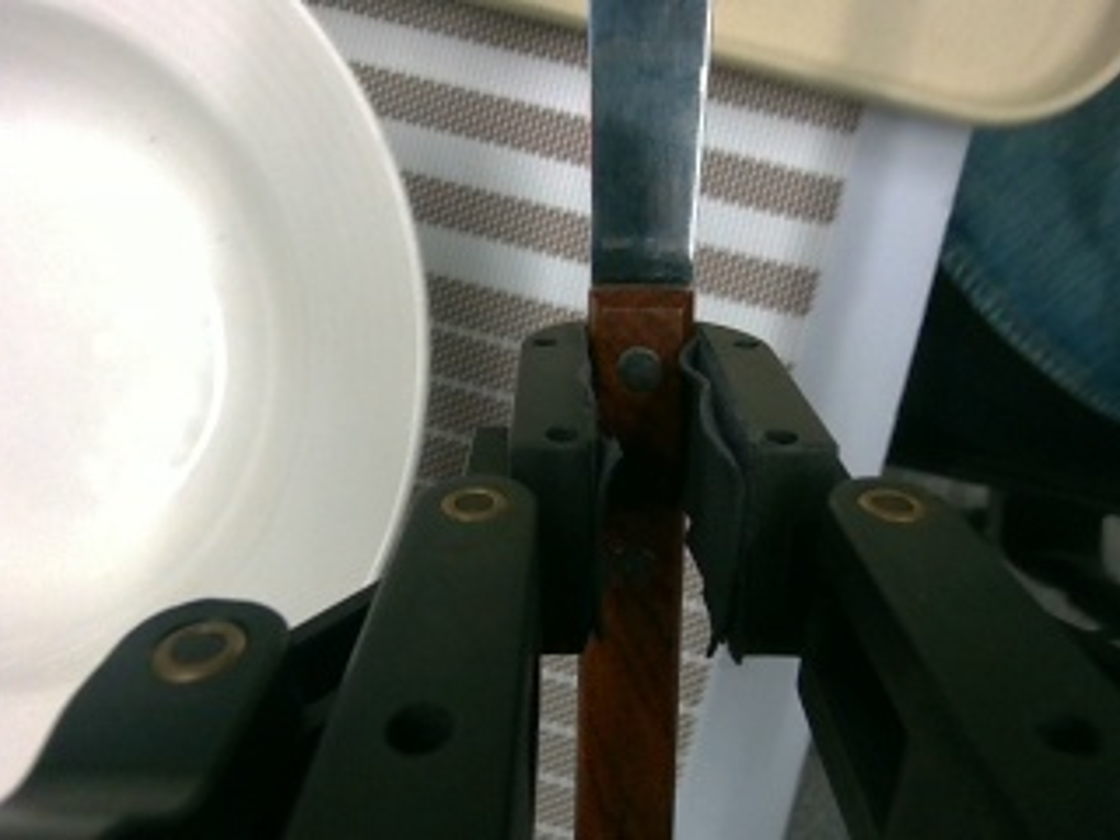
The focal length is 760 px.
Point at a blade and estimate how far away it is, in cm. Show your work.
Pixel: (628, 229)
Edges: (593, 143), (698, 143)
Apparent size = 698 - 593 = 105 px
Physical size ≈ 1.3 cm
Distance from the camera = focal length × physical size / apparent size = 760 × 1.3 / 105 = 9.4 cm
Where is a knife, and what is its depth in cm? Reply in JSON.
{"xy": [617, 775], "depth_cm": 10.6}
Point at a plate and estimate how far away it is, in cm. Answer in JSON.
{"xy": [134, 285], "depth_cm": 18.2}
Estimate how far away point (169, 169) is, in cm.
17.7
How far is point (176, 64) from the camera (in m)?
0.158
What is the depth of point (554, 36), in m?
0.181
